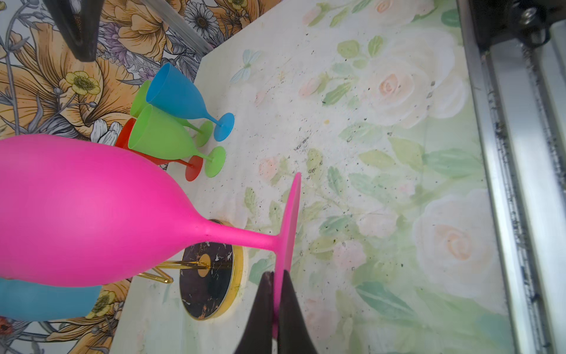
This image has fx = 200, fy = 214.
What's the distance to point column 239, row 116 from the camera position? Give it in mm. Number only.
482
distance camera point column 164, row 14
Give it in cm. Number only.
68.6
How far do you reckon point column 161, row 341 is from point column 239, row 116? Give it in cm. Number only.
46.7
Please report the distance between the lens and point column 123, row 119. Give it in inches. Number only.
23.1
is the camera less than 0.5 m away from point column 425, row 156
yes
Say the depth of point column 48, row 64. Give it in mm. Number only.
476
